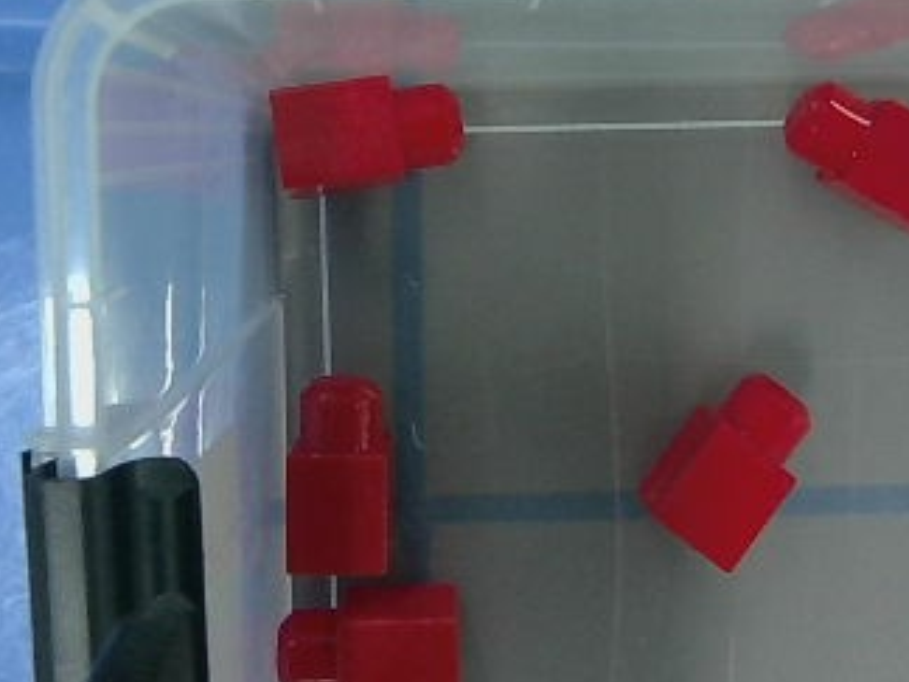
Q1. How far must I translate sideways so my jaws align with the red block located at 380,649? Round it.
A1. Left by 4cm

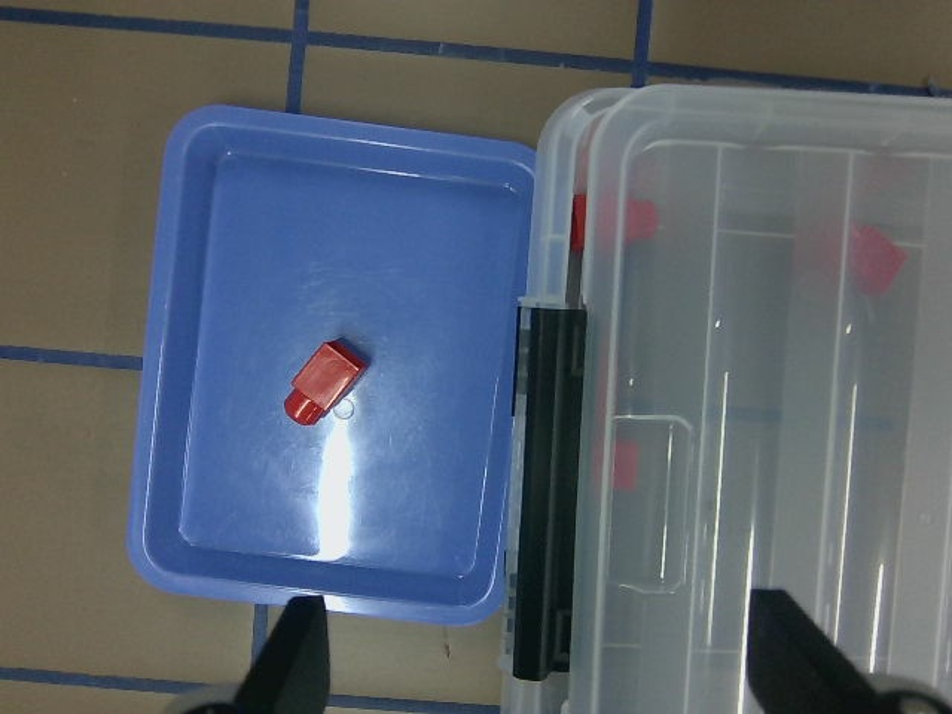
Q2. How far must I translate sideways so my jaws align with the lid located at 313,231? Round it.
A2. Left by 13cm

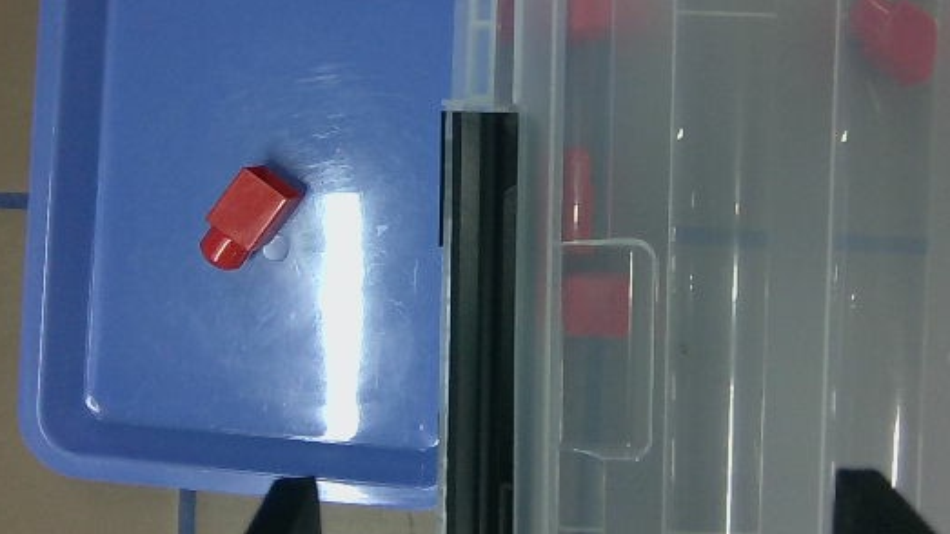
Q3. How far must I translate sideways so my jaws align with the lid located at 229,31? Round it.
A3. Left by 17cm

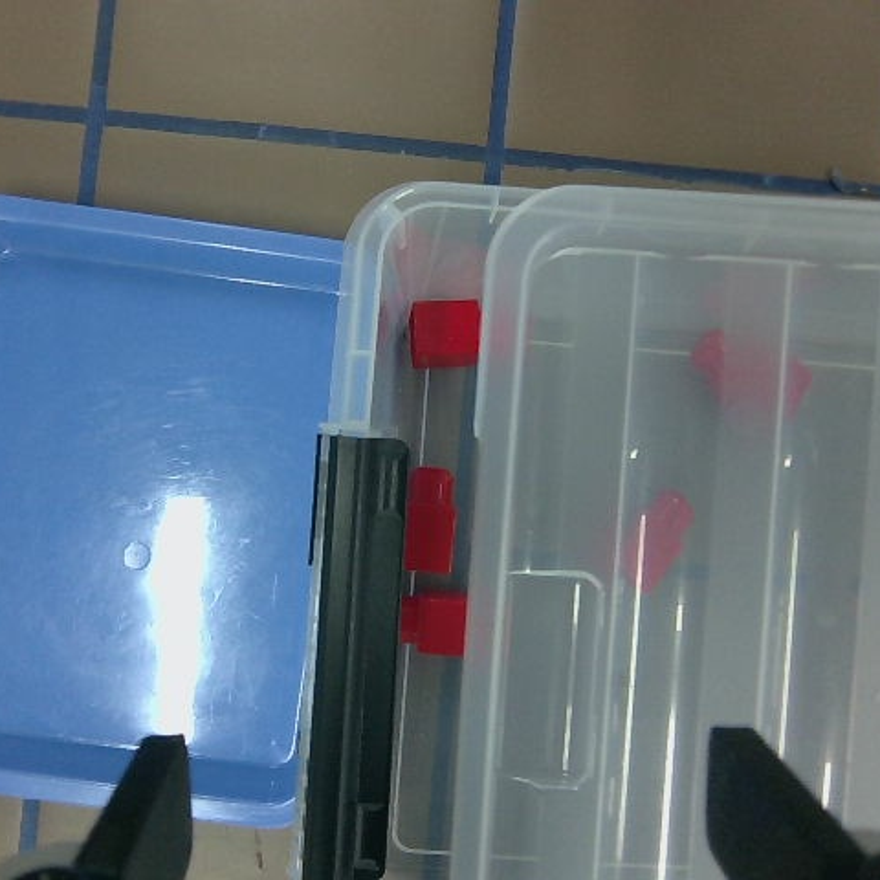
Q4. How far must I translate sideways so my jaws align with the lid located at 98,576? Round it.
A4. Left by 18cm

